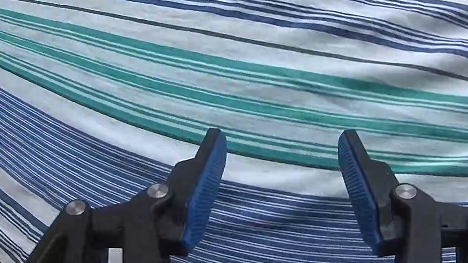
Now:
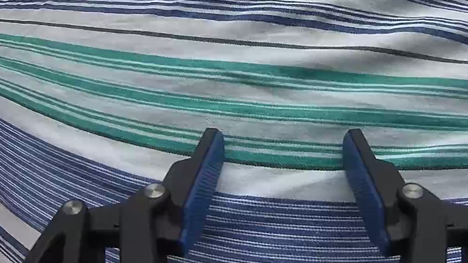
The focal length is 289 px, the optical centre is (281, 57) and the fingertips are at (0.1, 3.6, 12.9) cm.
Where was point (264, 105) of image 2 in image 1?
[326, 113]
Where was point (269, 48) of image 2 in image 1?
[329, 58]
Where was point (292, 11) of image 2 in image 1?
[350, 24]
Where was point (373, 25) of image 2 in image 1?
[419, 43]
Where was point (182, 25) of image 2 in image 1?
[244, 28]
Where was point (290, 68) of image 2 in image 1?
[348, 80]
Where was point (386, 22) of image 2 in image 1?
[430, 41]
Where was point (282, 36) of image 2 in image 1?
[341, 47]
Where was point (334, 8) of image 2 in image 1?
[387, 24]
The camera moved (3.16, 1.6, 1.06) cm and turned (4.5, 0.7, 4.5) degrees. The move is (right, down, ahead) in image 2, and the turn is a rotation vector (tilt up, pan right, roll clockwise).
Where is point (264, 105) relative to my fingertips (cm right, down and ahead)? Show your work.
Same point in image 1: (326, 113)
Lens distortion: small
Without the rotation = (326, 113) rotated by (-4.5, -0.7, -4.5) degrees = (328, 133)
Shift in x = 328 − 264 = 64 px
Pixels from centre = 328 − 281 = 47 px
Depth = (focal length × move right − pixels from centre × move ahead) ÷ shift = (289 × 3.16 − 47 × 1.06) ÷ 64 = (913.24 − 49.82) ÷ 64 = 863.42 ÷ 64 = 13.5 cm
Right of the camera = (x − centre x) × depth ÷ focal length = (264 − 281) × 13.5 ÷ 289 = -0.8 cm
Down from the camera = (y − centre y) × depth ÷ focal length = (105 − 57) × 13.5 ÷ 289 = 2.2 cm
From the fingertips = (right, down, depth) − fingertips = (-0.8, 2.2, 13.5) − (0.1, 3.6, 12.9) = (-0.9, -1.4, 0.6) cm
Between the fingers? maybe
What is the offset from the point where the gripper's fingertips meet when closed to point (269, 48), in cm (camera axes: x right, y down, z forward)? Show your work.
Same point in image 1: (329, 58)
Lens distortion: small
Without the rotation = (329, 58) rotated by (-4.5, -0.7, -4.5) degrees = (326, 77)
Shift in x = 326 − 269 = 57 px
Pixels from centre = 326 − 281 = 45 px
Depth = (focal length × move right − pixels from centre × move ahead) ÷ shift = (289 × 3.16 − 45 × 1.06) ÷ 57 = (913.24 − 47.7) ÷ 57 = 865.54 ÷ 57 = 15.2 cm
Right of the camera = (x − centre x) × depth ÷ focal length = (269 − 281) × 15.2 ÷ 289 = -0.6 cm
Down from the camera = (y − centre y) × depth ÷ focal length = (48 − 57) × 15.2 ÷ 289 = -0.5 cm
From the fingertips = (right, down, depth) − fingertips = (-0.6, -0.5, 15.2) − (0.1, 3.6, 12.9) = (-0.7, -4.1, 2.3) cm
Between the fingers? no
